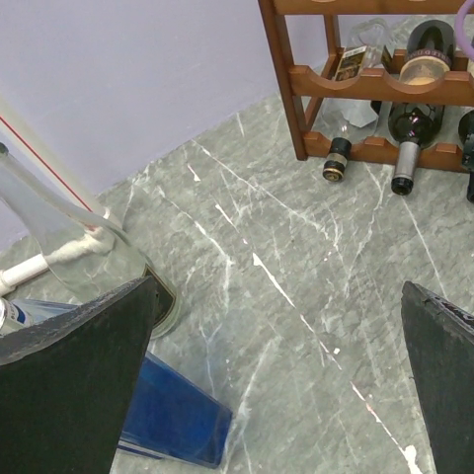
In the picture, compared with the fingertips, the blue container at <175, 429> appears lower.
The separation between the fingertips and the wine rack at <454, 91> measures 426 millimetres.
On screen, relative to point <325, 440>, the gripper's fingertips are higher.
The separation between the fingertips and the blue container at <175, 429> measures 251 millimetres.
